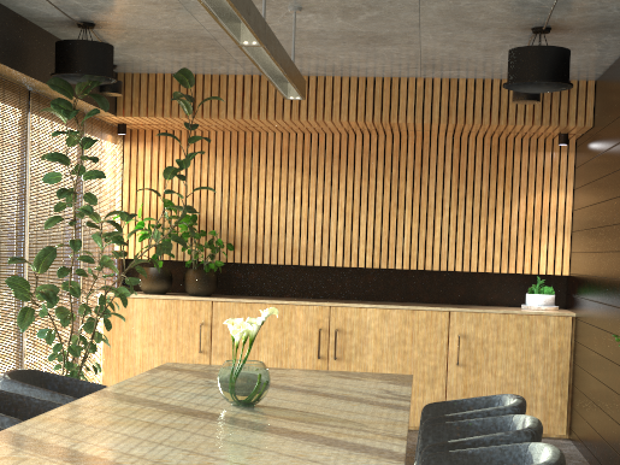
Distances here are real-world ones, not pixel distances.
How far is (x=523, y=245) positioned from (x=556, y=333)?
1.11m

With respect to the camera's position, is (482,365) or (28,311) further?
(482,365)

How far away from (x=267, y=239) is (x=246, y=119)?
1589 millimetres

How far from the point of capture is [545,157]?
11386 millimetres

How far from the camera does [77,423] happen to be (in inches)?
197

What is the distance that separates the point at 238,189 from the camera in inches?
462

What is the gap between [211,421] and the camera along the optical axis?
5.24m

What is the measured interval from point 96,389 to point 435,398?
4.66 m

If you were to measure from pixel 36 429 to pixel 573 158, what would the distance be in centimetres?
786

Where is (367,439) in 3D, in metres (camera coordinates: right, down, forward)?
(0.27, 0.96, 4.90)

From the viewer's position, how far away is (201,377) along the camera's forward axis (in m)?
7.00

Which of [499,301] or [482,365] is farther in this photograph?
[499,301]

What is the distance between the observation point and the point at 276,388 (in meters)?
6.59

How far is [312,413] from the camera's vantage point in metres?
5.61

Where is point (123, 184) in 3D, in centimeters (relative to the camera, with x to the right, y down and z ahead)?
(-207, -52, 1186)

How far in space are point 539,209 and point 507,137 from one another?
830 millimetres

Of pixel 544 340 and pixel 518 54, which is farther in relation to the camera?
pixel 544 340

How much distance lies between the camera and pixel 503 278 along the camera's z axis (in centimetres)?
1160

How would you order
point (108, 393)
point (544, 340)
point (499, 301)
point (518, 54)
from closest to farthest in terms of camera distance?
point (108, 393) < point (518, 54) < point (544, 340) < point (499, 301)

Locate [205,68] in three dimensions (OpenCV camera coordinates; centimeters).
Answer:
(-100, -156, 1029)

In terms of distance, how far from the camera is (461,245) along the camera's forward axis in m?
11.5

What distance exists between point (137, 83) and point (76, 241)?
246 cm

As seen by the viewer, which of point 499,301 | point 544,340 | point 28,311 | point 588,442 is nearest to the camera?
point 28,311
